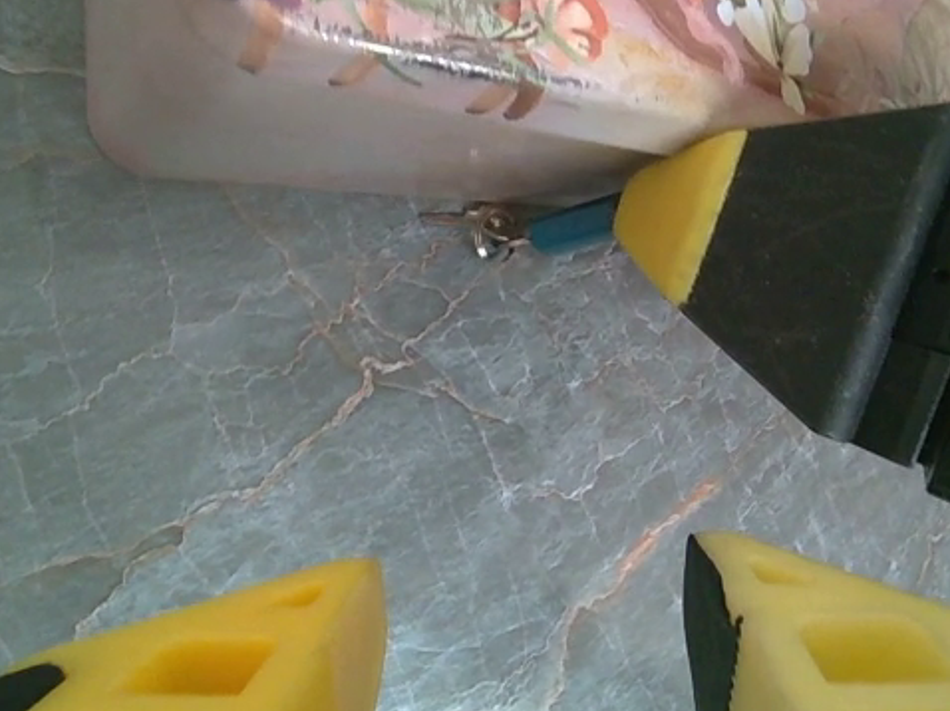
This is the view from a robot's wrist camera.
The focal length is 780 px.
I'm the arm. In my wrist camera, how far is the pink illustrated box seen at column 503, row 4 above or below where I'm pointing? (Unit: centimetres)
up 5.9 cm
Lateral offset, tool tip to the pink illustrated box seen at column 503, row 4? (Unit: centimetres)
left 0.5 cm
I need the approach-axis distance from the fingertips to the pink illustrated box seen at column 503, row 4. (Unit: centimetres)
5.7 cm
